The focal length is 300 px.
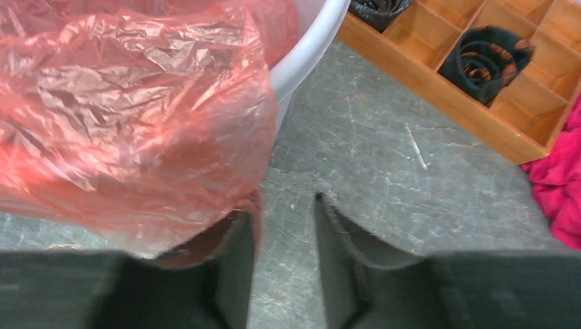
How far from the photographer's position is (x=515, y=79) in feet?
1.330

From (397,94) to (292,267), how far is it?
0.906 ft

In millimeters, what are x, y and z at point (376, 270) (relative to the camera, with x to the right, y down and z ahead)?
(14, 17, 49)

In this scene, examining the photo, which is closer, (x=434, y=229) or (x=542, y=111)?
(x=434, y=229)

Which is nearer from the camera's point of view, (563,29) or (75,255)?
(75,255)

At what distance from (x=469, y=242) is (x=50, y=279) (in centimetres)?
43.5

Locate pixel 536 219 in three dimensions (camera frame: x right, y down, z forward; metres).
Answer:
(0.329, 0.072, 0.390)

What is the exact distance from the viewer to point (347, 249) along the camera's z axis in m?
0.078

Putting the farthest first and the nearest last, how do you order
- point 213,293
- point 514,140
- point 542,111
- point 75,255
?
point 542,111 → point 514,140 → point 213,293 → point 75,255

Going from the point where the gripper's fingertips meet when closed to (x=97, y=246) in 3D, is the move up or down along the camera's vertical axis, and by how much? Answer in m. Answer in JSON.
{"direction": "down", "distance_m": 0.073}

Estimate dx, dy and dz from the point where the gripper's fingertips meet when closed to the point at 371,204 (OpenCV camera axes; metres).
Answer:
(0.105, 0.032, 0.223)

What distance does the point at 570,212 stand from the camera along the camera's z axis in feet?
1.185

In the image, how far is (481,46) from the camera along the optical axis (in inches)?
15.26

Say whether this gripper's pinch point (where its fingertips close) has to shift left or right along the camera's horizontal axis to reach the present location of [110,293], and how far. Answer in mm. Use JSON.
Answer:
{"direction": "left", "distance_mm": 19}

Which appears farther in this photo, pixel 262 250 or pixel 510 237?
pixel 510 237

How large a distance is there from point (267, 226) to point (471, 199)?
27.0 centimetres

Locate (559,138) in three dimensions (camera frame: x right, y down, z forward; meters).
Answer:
(0.359, -0.035, 0.390)

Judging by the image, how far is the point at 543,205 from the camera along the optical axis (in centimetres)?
38.5

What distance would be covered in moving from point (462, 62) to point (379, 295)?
449 mm

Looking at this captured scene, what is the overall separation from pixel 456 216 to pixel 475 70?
201mm

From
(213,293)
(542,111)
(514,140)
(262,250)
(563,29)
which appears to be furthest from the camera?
(563,29)

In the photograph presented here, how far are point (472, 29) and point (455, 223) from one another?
0.247m

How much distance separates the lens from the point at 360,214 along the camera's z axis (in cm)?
36.7

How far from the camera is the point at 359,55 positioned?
0.430 m

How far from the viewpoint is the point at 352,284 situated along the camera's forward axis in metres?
0.066

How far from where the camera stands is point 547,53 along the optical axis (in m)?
0.429

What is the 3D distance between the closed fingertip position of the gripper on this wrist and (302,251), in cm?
21.7
